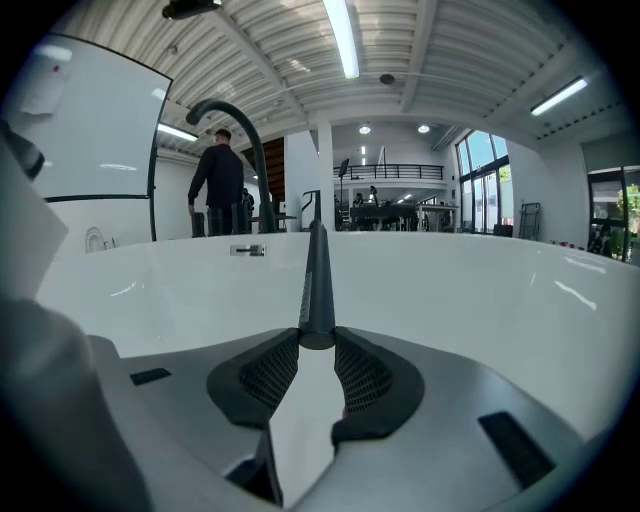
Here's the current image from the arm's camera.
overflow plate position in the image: (247, 250)
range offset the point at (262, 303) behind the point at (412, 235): 0.087 meters
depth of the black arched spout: 0.326 meters
